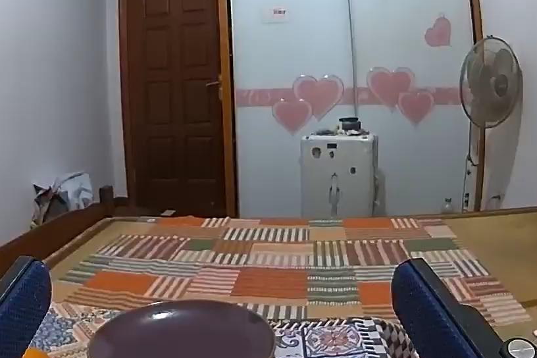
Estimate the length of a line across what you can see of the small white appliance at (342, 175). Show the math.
Physical size ~ 36.5 cm
Edge pixels: (301, 176), (376, 175)
Size in pixels = sqrt((376 - 301)**2 + (176 - 175)**2) = 75 px
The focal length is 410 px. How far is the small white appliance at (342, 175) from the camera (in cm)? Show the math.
Depth = focal length * physical size / size in pixels = 410 * 36.5 / 75 = 199.5 cm
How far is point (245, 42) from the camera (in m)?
2.306
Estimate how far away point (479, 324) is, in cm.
7.2
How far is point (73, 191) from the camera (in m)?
2.105
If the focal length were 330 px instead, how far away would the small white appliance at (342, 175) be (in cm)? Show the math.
Depth = focal length * physical size / size in pixels = 330 * 36.5 / 75 = 160.6 cm
